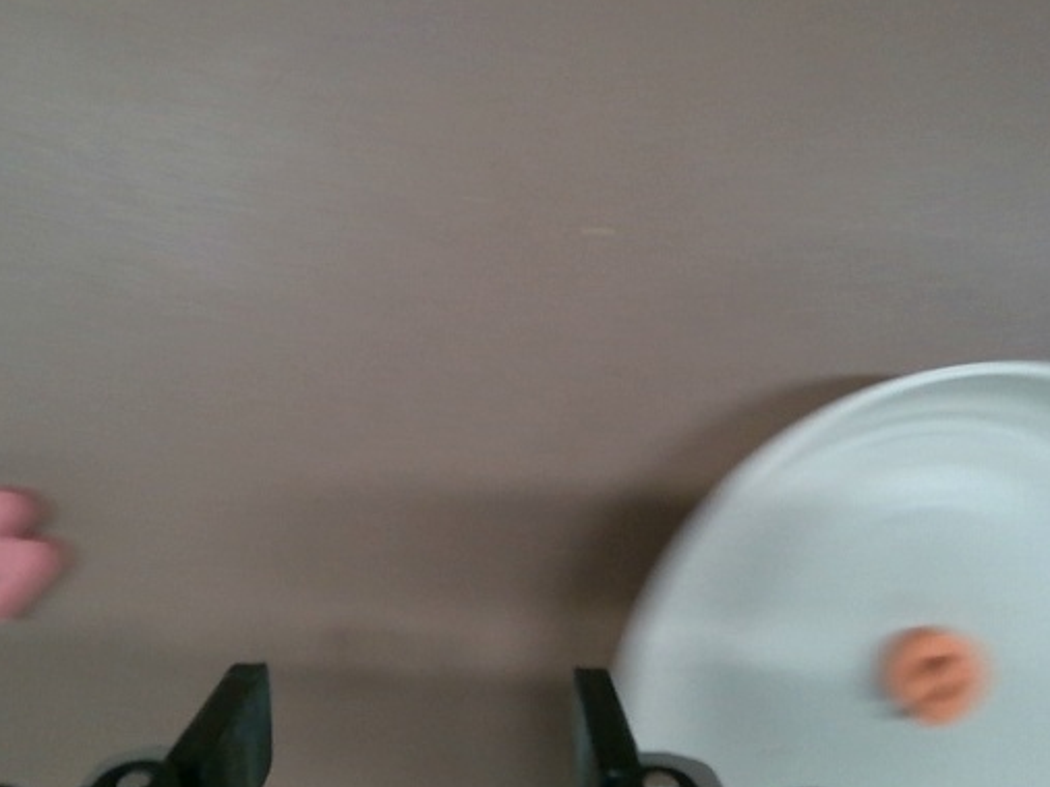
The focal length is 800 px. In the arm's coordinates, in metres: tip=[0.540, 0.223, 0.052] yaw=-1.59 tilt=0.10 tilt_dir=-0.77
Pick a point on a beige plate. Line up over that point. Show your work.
Beige plate: at (1032, 516)
Spot straight below the gripper: (422, 622)
Gap right in the image ≈ 0.175 m
Gap up in the image ≈ 0.026 m
Image right, in the arm's axes = (cos(yaw), sin(yaw)) = (cos(-1.59), sin(-1.59)) = (-0.019, -1.000)
Image up, in the arm's axes = (-sin(yaw), cos(yaw)) = (1.000, -0.019)
Move = gap right × image right + gap up × image up = 0.175 × (-0.019, -1.000) + 0.026 × (1.000, -0.019) = (0.023, -0.175) m
Target = tip + move = (0.540, 0.223) + (0.023, -0.175) = (0.563, 0.048) m
Distance to move = √(0.023² + (-0.175)²) = 0.177 m
Lined up before the move (within 0.02 m)? 0.177 ≥ 0.02, so no
